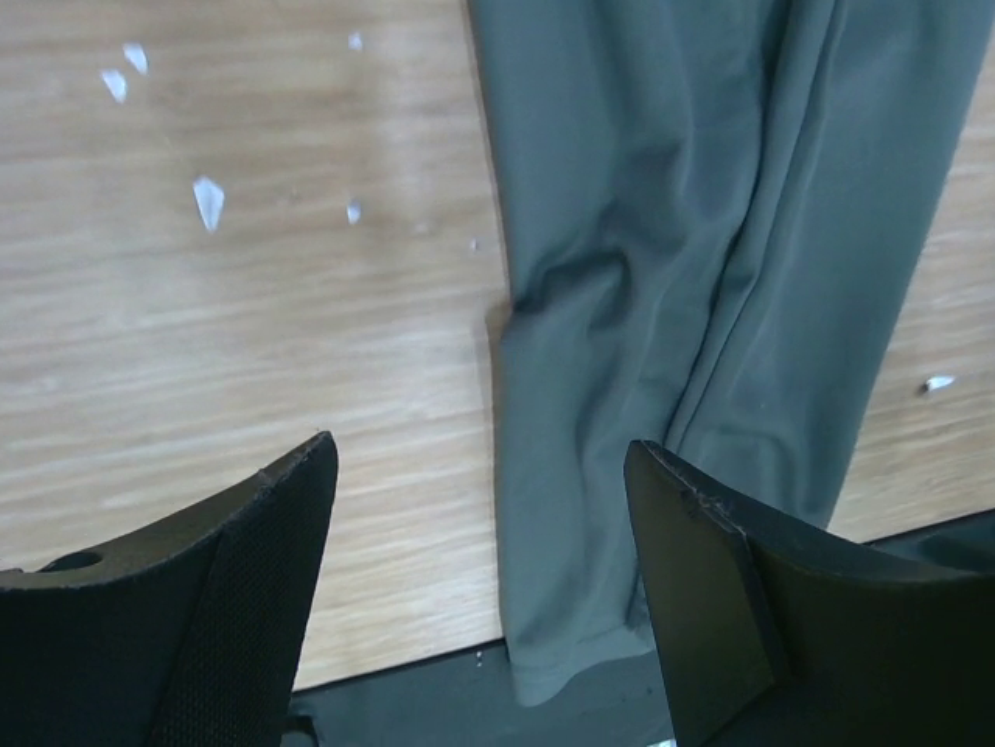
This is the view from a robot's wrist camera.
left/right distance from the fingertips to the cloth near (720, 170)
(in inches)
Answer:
right: 3.4 inches
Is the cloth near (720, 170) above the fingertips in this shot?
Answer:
yes
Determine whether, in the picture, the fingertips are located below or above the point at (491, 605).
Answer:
above
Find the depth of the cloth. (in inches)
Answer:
8.7 inches
